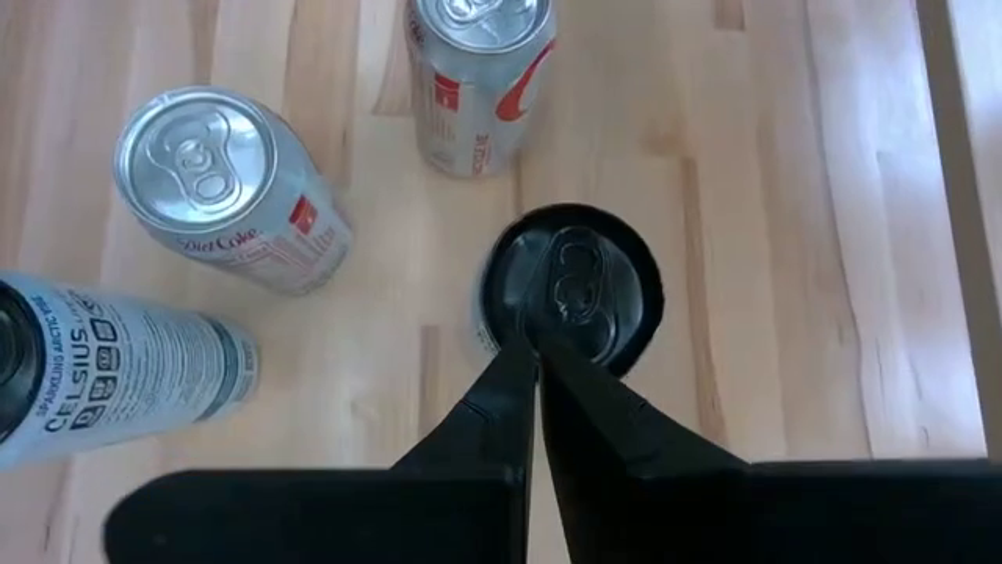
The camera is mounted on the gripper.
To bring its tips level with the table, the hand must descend 18.7 cm.
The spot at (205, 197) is 12.0 cm above the table.
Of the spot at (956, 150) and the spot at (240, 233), the spot at (956, 150) is higher.
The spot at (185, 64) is 0.0 cm above the table.
